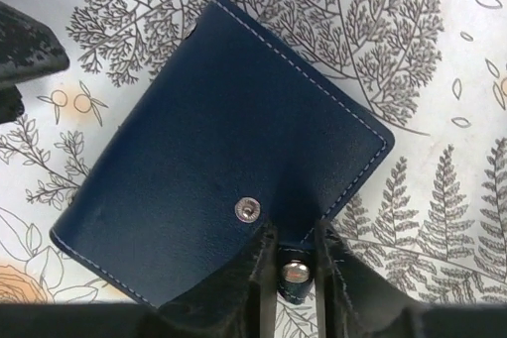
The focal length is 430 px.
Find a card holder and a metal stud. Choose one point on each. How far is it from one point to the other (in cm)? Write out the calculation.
Card holder: pixel (246, 147), depth ≈ 14.0 cm
Metal stud: pixel (246, 207), depth ≈ 14.3 cm
Offset in the image plane ≈ 2.0 cm
Depth offset = 14.3 − 14.0 = 0.3 cm
Distance = √(offset in the image plane² + depth offset²) = √(2.0² + 0.3²) = 2.0 cm
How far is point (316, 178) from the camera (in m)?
0.142
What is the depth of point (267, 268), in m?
0.103
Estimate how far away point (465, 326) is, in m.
0.033
